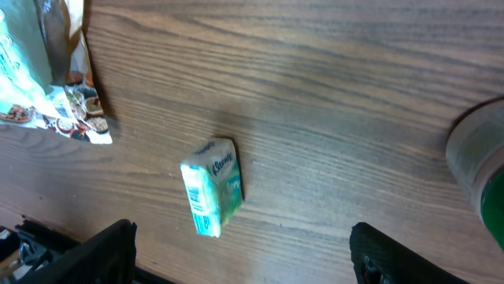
A bar sliding in from the right side of the image would reach which one last, the tissue packet at 210,168 or the green lid?
the tissue packet
With a depth crop keeping only points farther than some threshold, which of the tissue packet at 210,168 or the green lid could be kept while the other is removed?
the tissue packet
If the rule is 'grab the tissue packet at 210,168 unless it is closer to the camera than the green lid', should the tissue packet at 210,168 be grabbed?
yes
For a person facing the camera, which one is on their left, the tissue packet at 210,168 or the green lid?
the green lid
